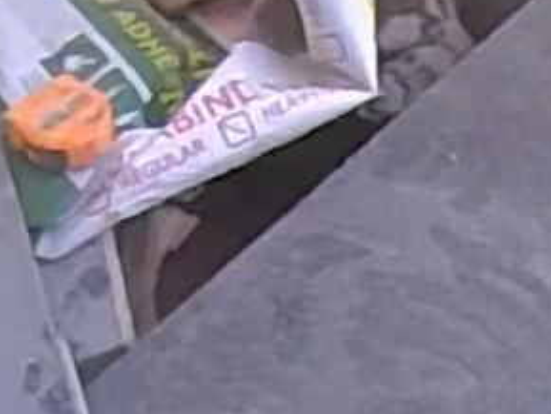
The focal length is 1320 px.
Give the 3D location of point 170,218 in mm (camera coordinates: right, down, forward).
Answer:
(-68, 7, 857)

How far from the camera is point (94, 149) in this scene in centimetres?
80.0

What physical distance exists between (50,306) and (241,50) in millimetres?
202

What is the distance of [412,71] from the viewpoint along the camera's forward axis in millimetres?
878

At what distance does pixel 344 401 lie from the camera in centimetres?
72.3

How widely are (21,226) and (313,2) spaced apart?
0.219 m

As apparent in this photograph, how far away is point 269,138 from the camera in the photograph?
79.1 centimetres

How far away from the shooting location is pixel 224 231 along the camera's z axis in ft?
2.852

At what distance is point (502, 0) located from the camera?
2.998ft

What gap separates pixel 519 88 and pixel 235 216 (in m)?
0.202

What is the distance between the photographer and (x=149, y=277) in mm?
840

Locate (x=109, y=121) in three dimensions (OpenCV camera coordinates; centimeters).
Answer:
(-10.1, -5.2, 80.4)

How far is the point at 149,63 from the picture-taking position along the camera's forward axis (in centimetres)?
85.3

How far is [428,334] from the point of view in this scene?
0.736m

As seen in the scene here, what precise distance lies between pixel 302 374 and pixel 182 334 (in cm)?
7.2

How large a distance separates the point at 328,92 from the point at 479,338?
0.177 metres

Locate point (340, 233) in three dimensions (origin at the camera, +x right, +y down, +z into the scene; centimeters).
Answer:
(3.8, 1.5, 77.7)

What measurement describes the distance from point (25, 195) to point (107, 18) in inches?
5.82
